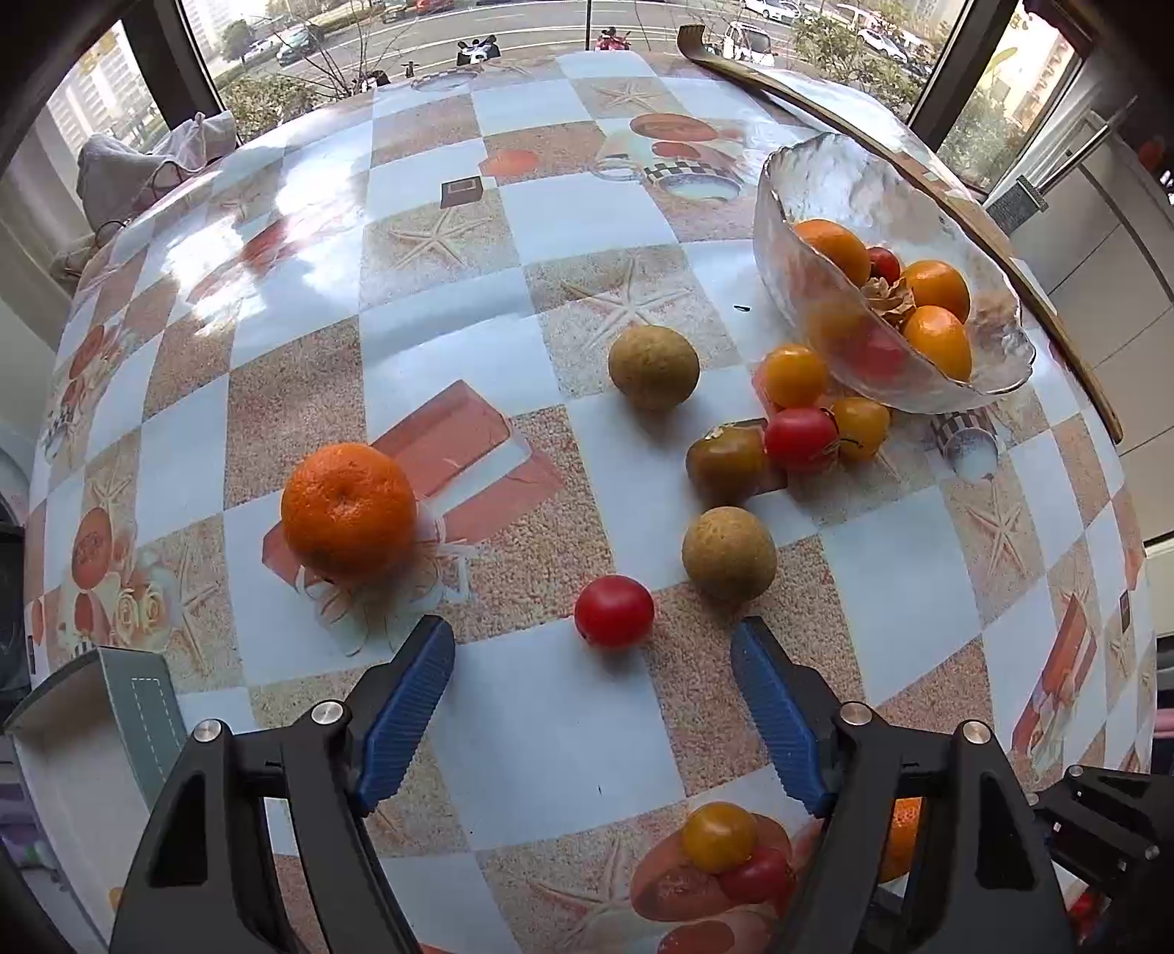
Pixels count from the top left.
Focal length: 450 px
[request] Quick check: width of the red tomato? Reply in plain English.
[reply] Something like 0.021 meters.
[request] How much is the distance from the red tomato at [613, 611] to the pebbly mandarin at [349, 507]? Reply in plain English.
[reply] Best guess: 0.069 meters.
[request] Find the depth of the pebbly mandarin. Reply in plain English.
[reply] About 0.098 meters.
